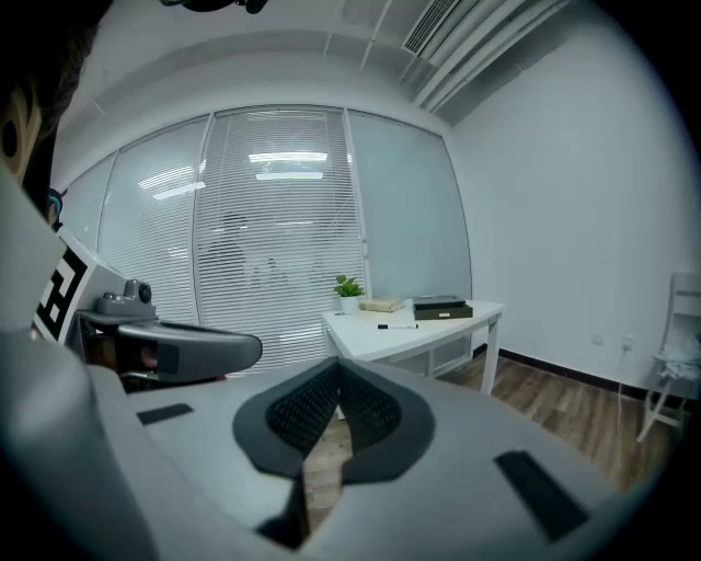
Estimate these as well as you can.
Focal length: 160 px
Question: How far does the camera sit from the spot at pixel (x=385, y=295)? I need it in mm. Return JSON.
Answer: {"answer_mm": 1114}

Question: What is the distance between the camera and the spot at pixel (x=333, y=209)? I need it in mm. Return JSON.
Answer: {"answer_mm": 1015}

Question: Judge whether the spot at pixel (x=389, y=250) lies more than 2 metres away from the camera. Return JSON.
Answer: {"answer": false}

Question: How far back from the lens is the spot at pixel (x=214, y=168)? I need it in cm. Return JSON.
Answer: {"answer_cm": 78.5}

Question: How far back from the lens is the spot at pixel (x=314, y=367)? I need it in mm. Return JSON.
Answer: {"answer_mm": 95}

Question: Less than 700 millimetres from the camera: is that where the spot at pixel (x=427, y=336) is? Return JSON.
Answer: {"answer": true}

